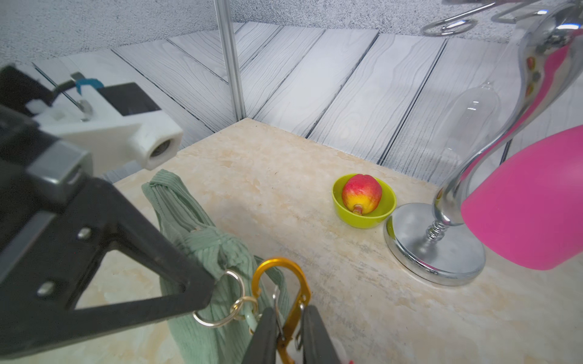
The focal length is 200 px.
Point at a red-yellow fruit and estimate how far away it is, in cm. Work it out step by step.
Pixel: (361, 191)
Edges: (347, 208), (376, 180)
Apparent size = sqrt((376 - 347)**2 + (208 - 180)**2) = 40 px
True size ~ 6.6 cm
Distance from the camera = focal length * true size / apparent size = 200 * 6.6 / 40 = 33.0 cm
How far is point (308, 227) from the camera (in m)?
0.36
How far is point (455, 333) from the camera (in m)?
0.26
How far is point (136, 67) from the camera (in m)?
0.45
